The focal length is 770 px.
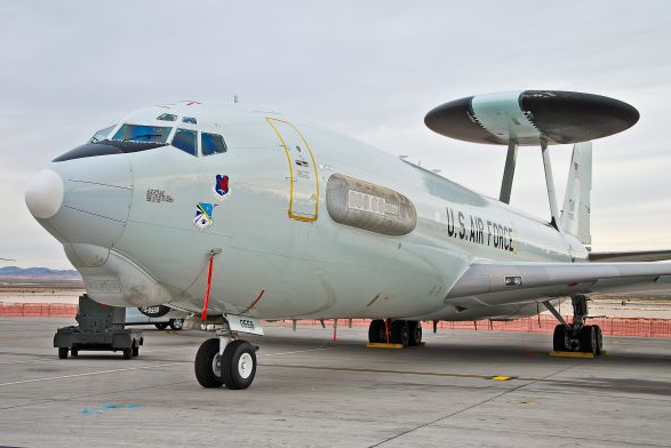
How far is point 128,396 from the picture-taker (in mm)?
11760

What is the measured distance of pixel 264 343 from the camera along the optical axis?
25.2m

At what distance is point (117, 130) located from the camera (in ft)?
37.4

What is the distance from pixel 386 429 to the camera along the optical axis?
8804mm

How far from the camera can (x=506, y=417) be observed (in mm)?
9839

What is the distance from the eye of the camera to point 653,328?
45.0 meters

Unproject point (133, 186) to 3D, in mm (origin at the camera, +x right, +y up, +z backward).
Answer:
(-2697, 496, -10289)

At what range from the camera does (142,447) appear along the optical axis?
7.50m

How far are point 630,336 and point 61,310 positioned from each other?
38862mm

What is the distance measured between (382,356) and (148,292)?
436 inches

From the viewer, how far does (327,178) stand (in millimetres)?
13207

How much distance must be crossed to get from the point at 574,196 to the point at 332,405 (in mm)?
25686

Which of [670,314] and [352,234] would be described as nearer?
[352,234]

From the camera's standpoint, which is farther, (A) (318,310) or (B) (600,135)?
(B) (600,135)

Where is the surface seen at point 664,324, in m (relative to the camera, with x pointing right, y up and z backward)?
(21.06, -6.40, -49.02)

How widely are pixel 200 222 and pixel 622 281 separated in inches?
531

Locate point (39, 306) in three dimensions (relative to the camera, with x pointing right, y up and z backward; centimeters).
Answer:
(-2294, -642, -5998)

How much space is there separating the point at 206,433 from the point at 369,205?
676 cm

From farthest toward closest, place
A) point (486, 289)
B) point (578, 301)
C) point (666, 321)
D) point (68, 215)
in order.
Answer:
1. point (666, 321)
2. point (578, 301)
3. point (486, 289)
4. point (68, 215)

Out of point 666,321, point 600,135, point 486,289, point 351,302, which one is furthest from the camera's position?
point 666,321

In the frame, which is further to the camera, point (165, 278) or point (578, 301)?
point (578, 301)

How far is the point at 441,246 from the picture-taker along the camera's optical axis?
1724 centimetres

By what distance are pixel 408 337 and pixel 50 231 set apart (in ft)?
53.8
